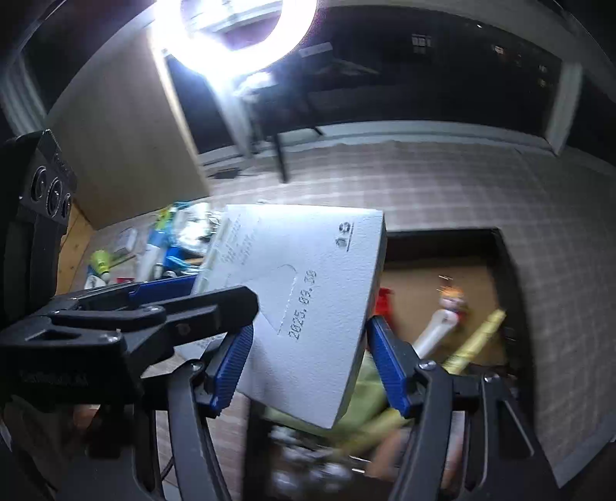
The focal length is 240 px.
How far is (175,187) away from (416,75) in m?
0.592

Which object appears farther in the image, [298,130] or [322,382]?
[298,130]

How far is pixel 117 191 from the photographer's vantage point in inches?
18.49

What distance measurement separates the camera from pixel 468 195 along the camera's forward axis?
0.342m

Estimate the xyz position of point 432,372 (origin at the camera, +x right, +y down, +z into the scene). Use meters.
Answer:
(0.043, 0.040, 0.067)

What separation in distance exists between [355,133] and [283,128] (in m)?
0.169

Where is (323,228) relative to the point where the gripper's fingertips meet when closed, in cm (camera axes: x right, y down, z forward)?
(0.8, -5.3, 0.4)

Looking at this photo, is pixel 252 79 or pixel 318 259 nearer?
pixel 318 259

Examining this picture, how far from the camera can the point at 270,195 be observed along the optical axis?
435mm

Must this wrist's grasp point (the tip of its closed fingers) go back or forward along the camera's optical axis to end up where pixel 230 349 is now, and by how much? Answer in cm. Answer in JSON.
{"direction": "back", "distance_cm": 4.1}

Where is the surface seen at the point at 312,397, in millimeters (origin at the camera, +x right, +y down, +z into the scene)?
(2, 68, 100)

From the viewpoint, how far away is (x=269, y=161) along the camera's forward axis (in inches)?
19.68

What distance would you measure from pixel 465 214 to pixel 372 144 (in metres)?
0.253

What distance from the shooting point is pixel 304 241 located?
135 mm

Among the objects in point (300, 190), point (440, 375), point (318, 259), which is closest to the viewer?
point (440, 375)

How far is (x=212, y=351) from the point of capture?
8.6 centimetres

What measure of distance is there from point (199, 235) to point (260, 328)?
307mm

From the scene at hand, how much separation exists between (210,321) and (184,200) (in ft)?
1.649

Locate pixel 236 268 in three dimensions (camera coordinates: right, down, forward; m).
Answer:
(-0.046, 0.007, 0.147)

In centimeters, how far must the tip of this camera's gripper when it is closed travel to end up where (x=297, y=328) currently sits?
1.4

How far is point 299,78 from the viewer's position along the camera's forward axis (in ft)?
1.301

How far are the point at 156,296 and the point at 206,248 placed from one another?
0.235m

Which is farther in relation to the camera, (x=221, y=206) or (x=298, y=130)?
(x=298, y=130)

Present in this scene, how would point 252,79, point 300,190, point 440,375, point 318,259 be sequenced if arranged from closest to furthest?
point 440,375
point 318,259
point 252,79
point 300,190

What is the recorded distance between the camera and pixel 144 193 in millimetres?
476

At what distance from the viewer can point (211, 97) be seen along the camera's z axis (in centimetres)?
40.9

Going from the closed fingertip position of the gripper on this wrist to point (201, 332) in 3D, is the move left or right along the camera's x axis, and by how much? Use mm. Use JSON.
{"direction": "left", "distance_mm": 42}
